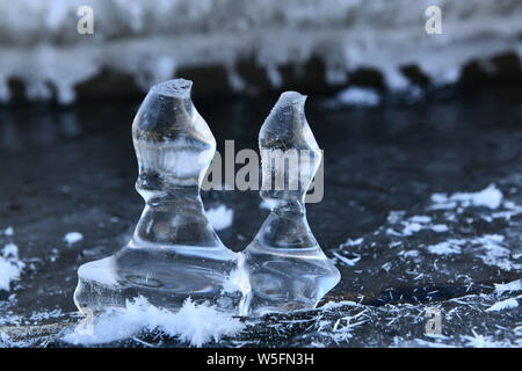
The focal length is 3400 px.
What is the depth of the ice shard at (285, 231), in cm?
163.0
